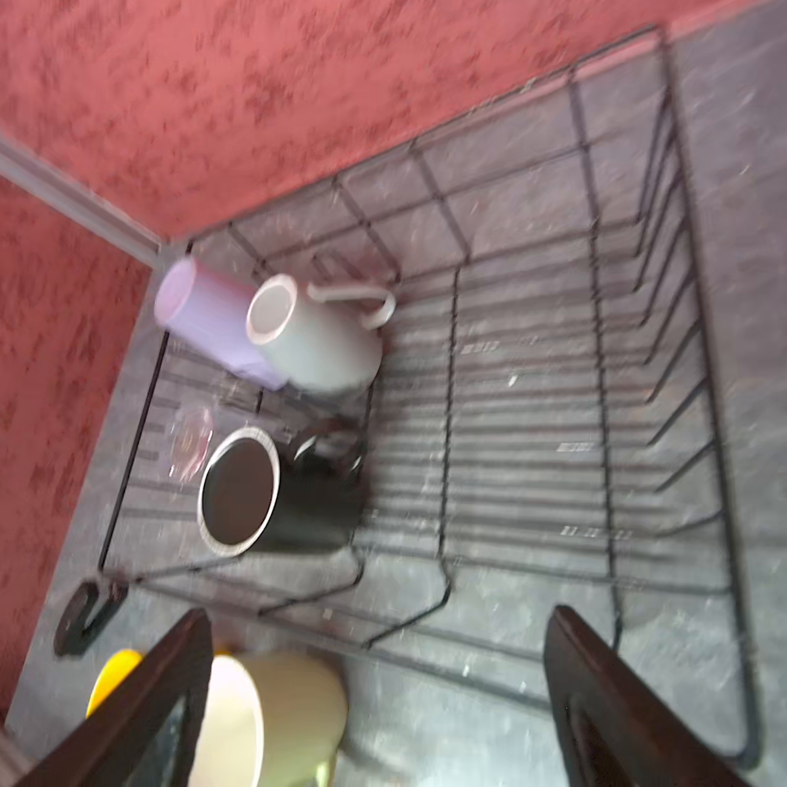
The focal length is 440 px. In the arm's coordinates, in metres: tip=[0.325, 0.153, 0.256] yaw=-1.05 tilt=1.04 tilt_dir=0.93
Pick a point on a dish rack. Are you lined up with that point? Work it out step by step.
Dish rack: pixel (538, 411)
Spot straight below the gripper: (585, 625)
Gap right in the picture ≈ -0.007 m
Gap up in the picture ≈ 0.134 m
Picture right, in the arm's axes = (cos(yaw), sin(yaw)) = (cos(-1.05), sin(-1.05)) = (0.498, -0.867)
Picture up, in the arm's axes = (-sin(yaw), cos(yaw)) = (0.867, 0.498)
Move = gap right · picture right + gap up · picture up = -0.007 · (0.498, -0.867) + 0.134 · (0.867, 0.498) = (0.113, 0.073) m
New position = tip + move = (0.325, 0.153) + (0.113, 0.073) = (0.438, 0.226) m
Length of the move = √(0.113² + 0.073²) = 0.135 m
Lined up (within 0.02 m)? 0.135 ≥ 0.02, so no
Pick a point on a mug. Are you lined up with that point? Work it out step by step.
Mug: pixel (315, 340)
Spot straight below the gripper: (585, 625)
Gap right in the picture ≈ -0.141 m
Gap up in the picture ≈ 0.181 m
Picture right, in the arm's axes = (cos(yaw), sin(yaw)) = (cos(-1.05), sin(-1.05)) = (0.498, -0.867)
Picture up, in the arm's axes = (-sin(yaw), cos(yaw)) = (0.867, 0.498)
Move = gap right · picture right + gap up · picture up = -0.141 · (0.498, -0.867) + 0.181 · (0.867, 0.498) = (0.087, 0.212) m
New position = tip + move = (0.325, 0.153) + (0.087, 0.212) = (0.412, 0.365) m
Length of the move = √(0.087² + 0.212²) = 0.229 m
Lined up (within 0.02 m)? 0.229 ≥ 0.02, so no
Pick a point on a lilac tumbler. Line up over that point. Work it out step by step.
Lilac tumbler: pixel (202, 299)
Spot straight below the gripper: (585, 625)
Gap right in the picture ≈ -0.235 m
Gap up in the picture ≈ 0.227 m
Picture right, in the arm's axes = (cos(yaw), sin(yaw)) = (cos(-1.05), sin(-1.05)) = (0.498, -0.867)
Picture up, in the arm's axes = (-sin(yaw), cos(yaw)) = (0.867, 0.498)
Move = gap right · picture right + gap up · picture up = -0.235 · (0.498, -0.867) + 0.227 · (0.867, 0.498) = (0.080, 0.317) m
New position = tip + move = (0.325, 0.153) + (0.080, 0.317) = (0.405, 0.470) m
Length of the move = √(0.080² + 0.317²) = 0.327 m
Lined up before moving (within 0.02 m)? 0.327 ≥ 0.02, so no
